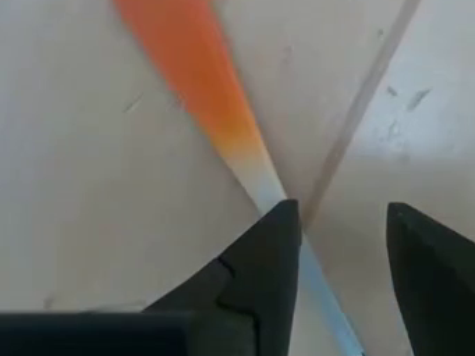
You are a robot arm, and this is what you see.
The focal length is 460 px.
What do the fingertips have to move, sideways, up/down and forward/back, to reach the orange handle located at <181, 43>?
To get to the orange handle located at <181, 43>: 37 mm left, 41 mm up and 8 mm forward.

